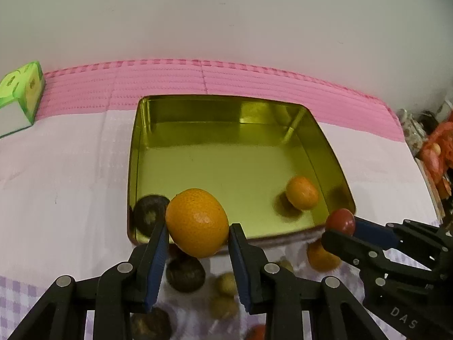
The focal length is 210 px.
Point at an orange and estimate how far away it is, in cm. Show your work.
Pixel: (197, 220)
Opposite edges: (172, 198), (221, 247)
Size in pixels = sqrt((221 - 172)^2 + (247 - 198)^2) = 69 px
Actual size: about 3.8 cm
Distance = focal length * actual size / size in pixels = 210 * 3.8 / 69 = 11.6 cm
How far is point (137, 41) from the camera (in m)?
0.33
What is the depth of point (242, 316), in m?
0.16
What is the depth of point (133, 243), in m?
0.15
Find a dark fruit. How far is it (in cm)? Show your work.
Pixel: (150, 208)
Opposite edges: (143, 234), (154, 194)
Size in pixels = sqrt((154 - 143)^2 + (234 - 194)^2) = 41 px
Actual size: about 3.8 cm
Distance = focal length * actual size / size in pixels = 210 * 3.8 / 41 = 19.5 cm
